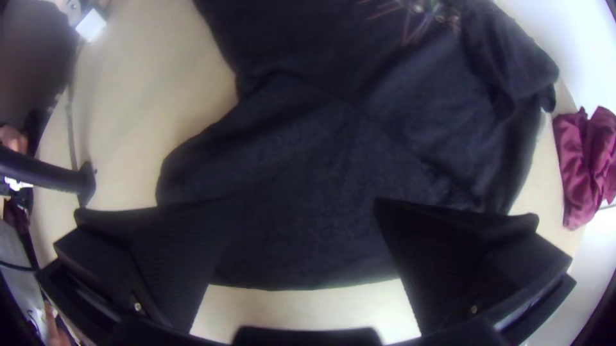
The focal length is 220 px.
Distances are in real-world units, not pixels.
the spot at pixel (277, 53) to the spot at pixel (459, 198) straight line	20cm
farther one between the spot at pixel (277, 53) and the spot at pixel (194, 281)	The spot at pixel (277, 53)
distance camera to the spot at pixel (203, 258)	7cm
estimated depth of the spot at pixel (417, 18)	20cm
